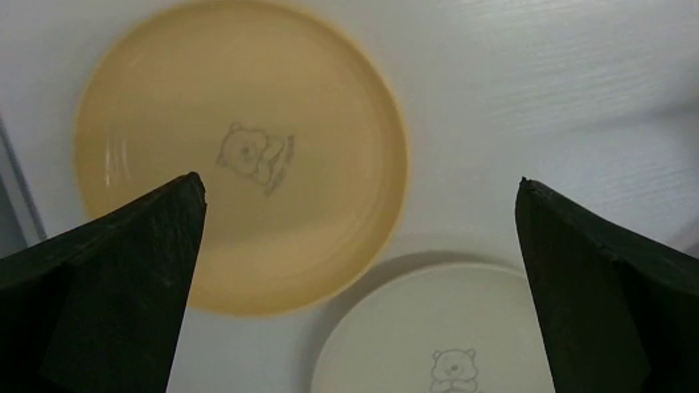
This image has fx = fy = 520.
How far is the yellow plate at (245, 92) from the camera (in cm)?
31.1
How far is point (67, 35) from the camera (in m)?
0.310
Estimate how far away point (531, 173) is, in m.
0.339
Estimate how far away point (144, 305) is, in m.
0.107
